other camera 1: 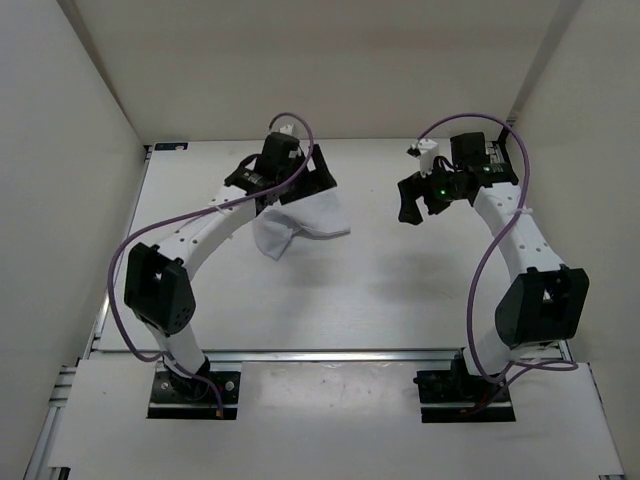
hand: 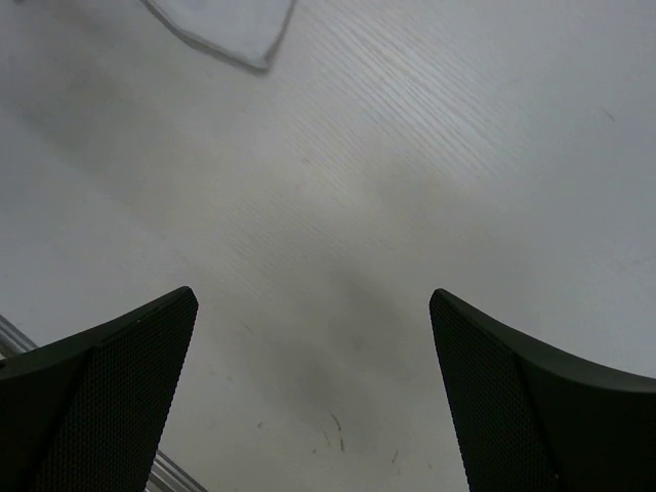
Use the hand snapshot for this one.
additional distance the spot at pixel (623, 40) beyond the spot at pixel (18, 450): 8.3 in.
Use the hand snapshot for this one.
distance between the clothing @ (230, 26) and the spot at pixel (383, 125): 5.5 in.
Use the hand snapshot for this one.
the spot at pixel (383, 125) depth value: 12.0 in.
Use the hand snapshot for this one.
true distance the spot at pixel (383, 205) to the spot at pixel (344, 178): 1.4 in.
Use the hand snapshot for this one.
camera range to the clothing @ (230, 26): 12.1 in.
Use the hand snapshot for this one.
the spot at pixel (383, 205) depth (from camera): 12.4 in.
